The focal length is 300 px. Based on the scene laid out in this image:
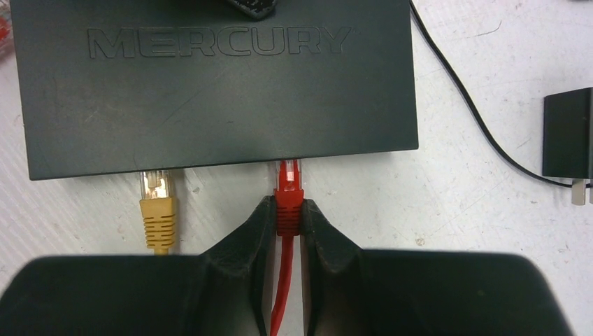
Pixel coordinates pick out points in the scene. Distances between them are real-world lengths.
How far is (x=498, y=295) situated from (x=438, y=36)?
0.170 meters

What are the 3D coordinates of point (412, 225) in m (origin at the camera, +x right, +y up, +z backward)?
(0.065, -0.032, -0.166)

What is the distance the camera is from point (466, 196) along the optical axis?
6.76 inches

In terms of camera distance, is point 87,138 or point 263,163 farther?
point 263,163

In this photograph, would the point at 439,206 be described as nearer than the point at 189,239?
No

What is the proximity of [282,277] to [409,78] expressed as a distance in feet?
0.356

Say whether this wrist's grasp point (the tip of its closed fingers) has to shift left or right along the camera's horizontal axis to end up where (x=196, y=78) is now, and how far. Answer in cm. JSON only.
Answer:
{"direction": "left", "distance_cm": 3.6}

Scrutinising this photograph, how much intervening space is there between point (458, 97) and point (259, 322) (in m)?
0.159

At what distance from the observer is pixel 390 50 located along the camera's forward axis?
13.5 centimetres

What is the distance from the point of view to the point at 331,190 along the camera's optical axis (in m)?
0.157

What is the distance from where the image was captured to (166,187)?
131 mm

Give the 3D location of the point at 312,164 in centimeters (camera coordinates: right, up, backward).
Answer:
(1.0, 0.1, -15.5)

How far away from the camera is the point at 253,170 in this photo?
0.492 ft

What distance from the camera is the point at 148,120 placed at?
12.0 cm

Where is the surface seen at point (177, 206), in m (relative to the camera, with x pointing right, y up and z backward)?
(-0.055, -0.018, -0.144)

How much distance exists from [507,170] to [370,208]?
88mm

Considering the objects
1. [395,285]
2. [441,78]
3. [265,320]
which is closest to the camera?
[395,285]

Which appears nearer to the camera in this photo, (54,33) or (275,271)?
(54,33)

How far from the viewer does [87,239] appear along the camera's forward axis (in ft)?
0.452

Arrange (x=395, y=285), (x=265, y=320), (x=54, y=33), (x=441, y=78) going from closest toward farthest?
(x=395, y=285), (x=265, y=320), (x=54, y=33), (x=441, y=78)

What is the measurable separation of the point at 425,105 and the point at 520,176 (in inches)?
2.94

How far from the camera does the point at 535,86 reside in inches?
6.99

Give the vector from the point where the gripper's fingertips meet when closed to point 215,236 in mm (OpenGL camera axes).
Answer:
(-35, -15, 1)

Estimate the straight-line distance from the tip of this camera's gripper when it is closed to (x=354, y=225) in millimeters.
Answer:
38

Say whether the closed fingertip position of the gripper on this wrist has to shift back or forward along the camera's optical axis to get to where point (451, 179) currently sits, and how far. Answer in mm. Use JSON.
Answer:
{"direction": "forward", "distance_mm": 20}

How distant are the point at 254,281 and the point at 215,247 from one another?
0.029 metres

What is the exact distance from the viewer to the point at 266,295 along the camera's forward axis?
0.086 meters
